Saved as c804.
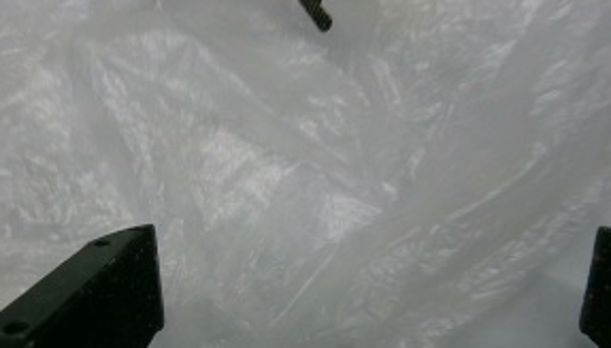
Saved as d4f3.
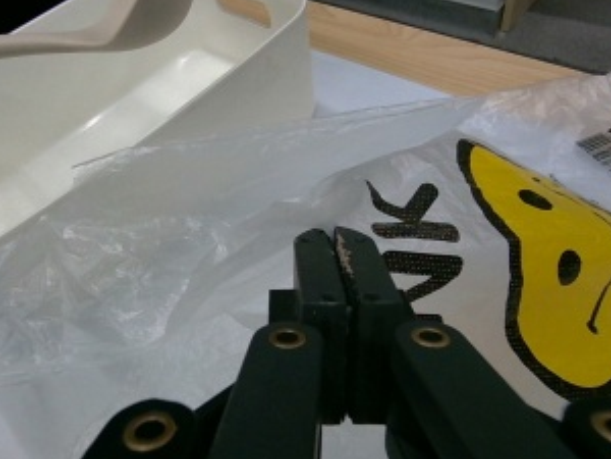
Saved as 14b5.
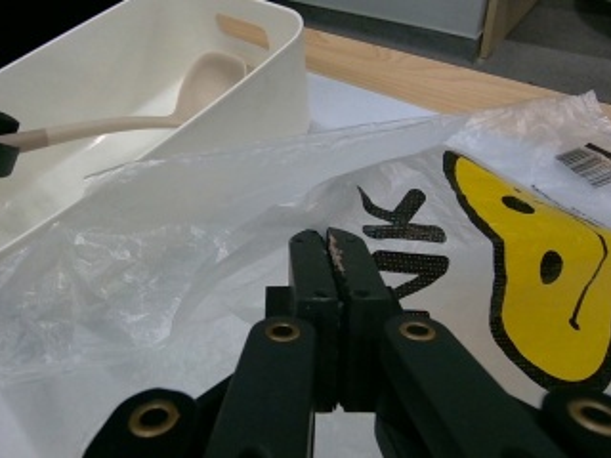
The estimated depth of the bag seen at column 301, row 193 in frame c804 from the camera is 4.9 inches.
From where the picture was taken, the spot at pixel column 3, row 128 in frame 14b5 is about 10.9 inches away.
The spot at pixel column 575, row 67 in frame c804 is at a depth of 5.1 inches.
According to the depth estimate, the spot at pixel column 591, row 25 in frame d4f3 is 51.8 inches from the camera.
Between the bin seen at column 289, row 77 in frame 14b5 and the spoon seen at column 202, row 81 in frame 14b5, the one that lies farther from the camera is the spoon.
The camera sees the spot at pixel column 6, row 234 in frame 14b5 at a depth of 13.2 inches.
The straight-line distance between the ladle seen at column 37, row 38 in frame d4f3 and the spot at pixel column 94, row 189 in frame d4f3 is 3.8 inches.
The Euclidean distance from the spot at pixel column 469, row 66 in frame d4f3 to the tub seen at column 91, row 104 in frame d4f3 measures 13.5 inches.
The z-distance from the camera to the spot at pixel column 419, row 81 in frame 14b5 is 16.3 inches.
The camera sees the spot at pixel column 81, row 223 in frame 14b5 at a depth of 8.6 inches.
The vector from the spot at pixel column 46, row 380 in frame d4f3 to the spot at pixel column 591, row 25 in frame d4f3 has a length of 63.1 inches.
